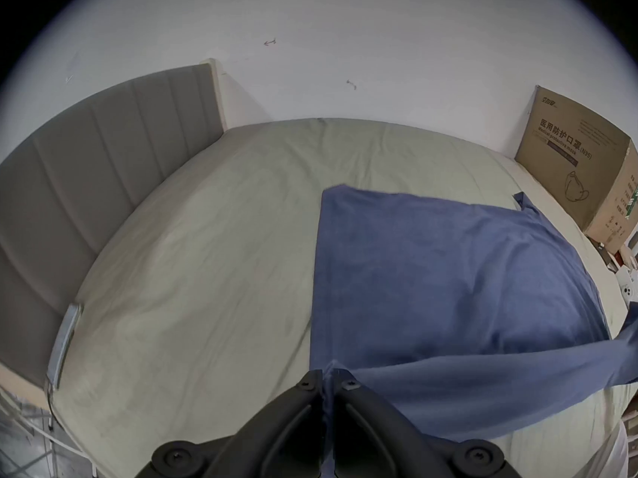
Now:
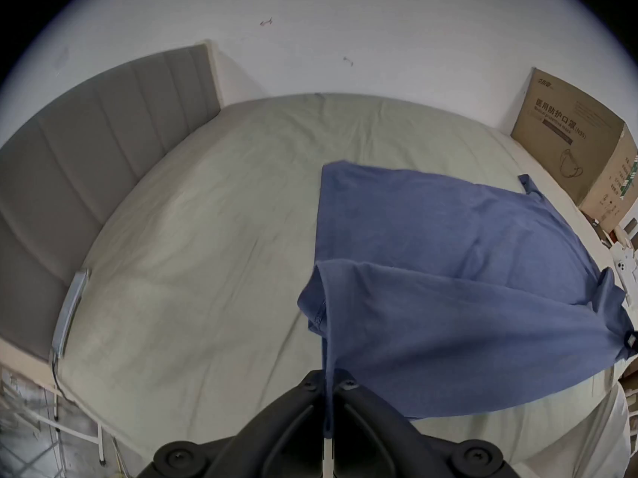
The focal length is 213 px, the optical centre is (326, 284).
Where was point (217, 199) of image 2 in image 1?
[205, 241]
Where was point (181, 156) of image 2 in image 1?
[178, 185]
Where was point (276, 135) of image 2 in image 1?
[272, 167]
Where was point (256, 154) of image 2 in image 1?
[249, 189]
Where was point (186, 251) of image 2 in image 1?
[171, 299]
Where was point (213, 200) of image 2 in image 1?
[201, 241]
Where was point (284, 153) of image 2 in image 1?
[277, 190]
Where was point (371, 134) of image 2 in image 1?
[369, 167]
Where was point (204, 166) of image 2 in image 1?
[197, 199]
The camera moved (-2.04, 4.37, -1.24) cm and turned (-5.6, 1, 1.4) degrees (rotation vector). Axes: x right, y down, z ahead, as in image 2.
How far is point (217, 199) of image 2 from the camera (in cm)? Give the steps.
Match in image 1: (205, 241)
Lens distortion: too large to triangulate
Estimated depth ≈ 28.3 cm
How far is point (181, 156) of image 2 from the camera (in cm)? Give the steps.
Match in image 1: (178, 185)
Lens distortion: too large to triangulate
Estimated depth ≈ 39.4 cm
